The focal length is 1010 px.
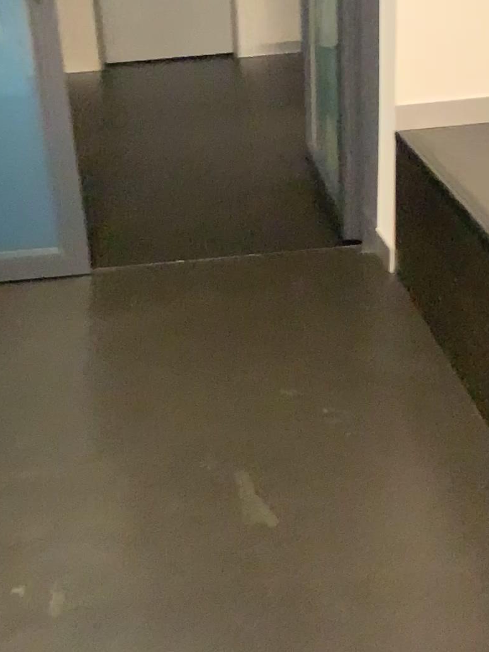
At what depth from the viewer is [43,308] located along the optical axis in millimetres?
3255

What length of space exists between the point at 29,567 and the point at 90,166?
113 inches

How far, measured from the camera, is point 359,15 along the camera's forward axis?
323cm

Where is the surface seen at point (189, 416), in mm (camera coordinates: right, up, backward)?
(-144, -235, -2639)

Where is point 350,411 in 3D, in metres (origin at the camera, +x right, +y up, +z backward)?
(0.27, -0.22, -2.61)

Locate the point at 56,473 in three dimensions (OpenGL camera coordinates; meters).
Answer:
(-0.45, -0.35, -2.44)

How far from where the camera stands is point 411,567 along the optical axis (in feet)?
6.85

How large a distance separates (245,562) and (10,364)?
111cm

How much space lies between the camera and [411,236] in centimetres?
303

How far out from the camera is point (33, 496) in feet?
7.74

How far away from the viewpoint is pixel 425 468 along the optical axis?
7.81 ft

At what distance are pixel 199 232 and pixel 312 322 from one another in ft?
2.95

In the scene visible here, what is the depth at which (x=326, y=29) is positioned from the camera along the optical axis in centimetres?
343

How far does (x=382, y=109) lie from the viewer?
3.08 metres

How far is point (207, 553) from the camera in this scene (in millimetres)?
2164
